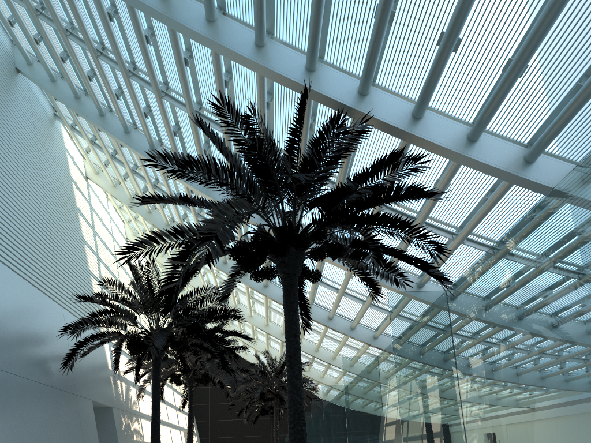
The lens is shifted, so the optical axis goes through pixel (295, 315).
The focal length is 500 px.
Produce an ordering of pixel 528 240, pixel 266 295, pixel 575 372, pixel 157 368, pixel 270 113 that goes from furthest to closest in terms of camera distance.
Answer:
1. pixel 266 295
2. pixel 157 368
3. pixel 270 113
4. pixel 528 240
5. pixel 575 372

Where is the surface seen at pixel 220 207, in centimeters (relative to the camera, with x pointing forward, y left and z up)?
(641, 96, 137)

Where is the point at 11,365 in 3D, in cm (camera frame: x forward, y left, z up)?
(1016, 572, -103)

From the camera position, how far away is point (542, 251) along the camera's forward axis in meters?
2.79

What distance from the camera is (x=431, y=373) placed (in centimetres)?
409

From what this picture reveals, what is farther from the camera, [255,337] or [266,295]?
[255,337]

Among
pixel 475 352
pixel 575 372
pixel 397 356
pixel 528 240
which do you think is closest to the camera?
pixel 575 372

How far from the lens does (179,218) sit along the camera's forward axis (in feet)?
61.6

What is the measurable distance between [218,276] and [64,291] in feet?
30.8

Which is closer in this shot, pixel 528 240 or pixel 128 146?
pixel 528 240

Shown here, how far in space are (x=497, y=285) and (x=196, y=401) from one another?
1397 inches

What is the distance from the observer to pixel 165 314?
28.4 feet

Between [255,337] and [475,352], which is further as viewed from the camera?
[255,337]

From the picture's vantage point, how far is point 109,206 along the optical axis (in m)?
24.5

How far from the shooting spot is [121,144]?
586 inches

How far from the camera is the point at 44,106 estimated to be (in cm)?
1732

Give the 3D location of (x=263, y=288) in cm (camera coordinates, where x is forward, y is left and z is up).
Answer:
(2003, 127, 105)

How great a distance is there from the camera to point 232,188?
721 cm

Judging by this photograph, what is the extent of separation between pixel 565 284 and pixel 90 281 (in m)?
17.3

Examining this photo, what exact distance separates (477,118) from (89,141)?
14.5 m

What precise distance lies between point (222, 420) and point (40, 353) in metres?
26.0

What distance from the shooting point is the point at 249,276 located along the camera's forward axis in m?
20.1

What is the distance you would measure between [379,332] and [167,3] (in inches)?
512
